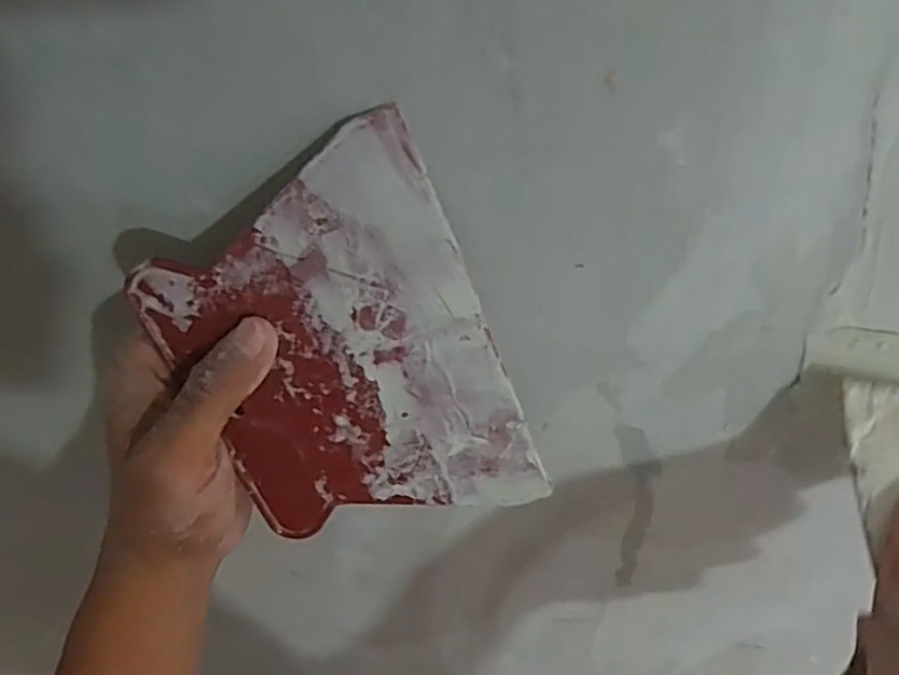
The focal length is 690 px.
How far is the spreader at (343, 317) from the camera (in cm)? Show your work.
Edges: (354, 114), (535, 501)
Actual size ~ 17.0 cm
Size in pixels = sqrt((535 - 354)**2 + (501 - 114)**2) = 427 px
Distance = focal length * actual size / size in pixels = 690 * 17.0 / 427 = 27.5 cm
